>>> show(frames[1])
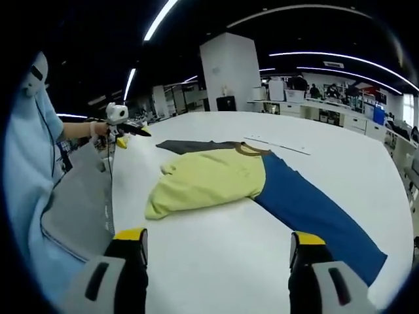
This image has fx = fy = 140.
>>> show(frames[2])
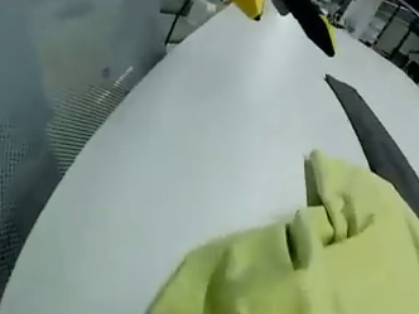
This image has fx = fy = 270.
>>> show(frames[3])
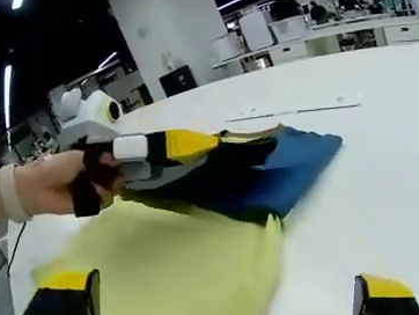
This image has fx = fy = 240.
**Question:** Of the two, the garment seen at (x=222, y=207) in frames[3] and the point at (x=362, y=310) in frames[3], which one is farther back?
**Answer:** The garment seen at (x=222, y=207) in frames[3]

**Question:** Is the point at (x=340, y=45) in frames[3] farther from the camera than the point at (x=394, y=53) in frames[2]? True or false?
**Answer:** False

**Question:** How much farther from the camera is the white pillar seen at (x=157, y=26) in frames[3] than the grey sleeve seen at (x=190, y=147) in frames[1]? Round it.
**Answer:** 213 cm

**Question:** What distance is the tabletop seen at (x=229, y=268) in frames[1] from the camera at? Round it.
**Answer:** Around 15 cm

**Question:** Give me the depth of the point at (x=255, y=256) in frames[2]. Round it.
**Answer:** Around 14 cm

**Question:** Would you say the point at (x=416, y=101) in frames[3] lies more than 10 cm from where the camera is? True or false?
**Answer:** True

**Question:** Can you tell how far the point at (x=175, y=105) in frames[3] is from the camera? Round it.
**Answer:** Around 101 cm

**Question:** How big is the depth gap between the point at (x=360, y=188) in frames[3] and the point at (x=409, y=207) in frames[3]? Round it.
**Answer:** Around 5 cm

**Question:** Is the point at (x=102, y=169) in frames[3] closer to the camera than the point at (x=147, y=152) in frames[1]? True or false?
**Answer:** True

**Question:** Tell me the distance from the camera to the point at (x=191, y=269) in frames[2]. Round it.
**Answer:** Around 14 cm

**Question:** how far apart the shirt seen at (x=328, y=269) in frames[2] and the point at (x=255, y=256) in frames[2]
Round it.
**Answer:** Around 5 cm

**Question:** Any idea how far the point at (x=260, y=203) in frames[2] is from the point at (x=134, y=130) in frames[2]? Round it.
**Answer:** Around 12 cm

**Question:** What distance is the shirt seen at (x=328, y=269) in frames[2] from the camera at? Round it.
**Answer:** Around 14 cm

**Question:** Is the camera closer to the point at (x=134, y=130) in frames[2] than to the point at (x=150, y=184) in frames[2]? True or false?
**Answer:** False

